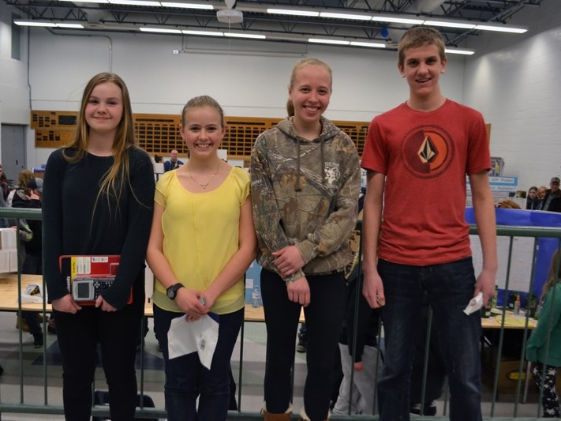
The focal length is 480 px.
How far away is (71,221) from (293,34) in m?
12.3

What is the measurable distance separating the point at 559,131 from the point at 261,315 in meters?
8.86

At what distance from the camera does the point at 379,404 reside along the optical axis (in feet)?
6.11

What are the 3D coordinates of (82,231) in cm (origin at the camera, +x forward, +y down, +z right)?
(170, 7, -70)

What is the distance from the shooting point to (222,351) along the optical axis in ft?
5.72

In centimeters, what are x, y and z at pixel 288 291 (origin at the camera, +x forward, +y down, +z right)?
(166, 28, 3)

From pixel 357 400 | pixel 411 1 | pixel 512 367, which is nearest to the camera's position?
pixel 357 400

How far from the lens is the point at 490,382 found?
4144mm

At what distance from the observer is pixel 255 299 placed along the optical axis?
4145 millimetres

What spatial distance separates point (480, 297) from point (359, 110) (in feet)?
43.7

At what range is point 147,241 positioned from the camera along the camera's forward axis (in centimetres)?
174

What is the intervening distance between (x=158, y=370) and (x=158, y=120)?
35.9ft

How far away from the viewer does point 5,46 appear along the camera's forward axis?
41.4 ft

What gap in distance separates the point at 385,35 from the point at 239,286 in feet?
43.5

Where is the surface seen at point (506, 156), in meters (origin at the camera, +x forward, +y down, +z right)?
(12.34, -1.35, 5.69)

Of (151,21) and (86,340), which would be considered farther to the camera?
(151,21)

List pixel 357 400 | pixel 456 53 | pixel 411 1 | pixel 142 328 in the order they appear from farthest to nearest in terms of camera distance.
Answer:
pixel 456 53 → pixel 411 1 → pixel 357 400 → pixel 142 328

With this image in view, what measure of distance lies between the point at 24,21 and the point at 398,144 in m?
12.8

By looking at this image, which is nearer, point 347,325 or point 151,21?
point 347,325

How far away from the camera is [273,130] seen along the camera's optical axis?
69.0 inches

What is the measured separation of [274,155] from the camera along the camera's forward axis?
1.71m

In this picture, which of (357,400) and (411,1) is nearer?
(357,400)

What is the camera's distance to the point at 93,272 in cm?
170
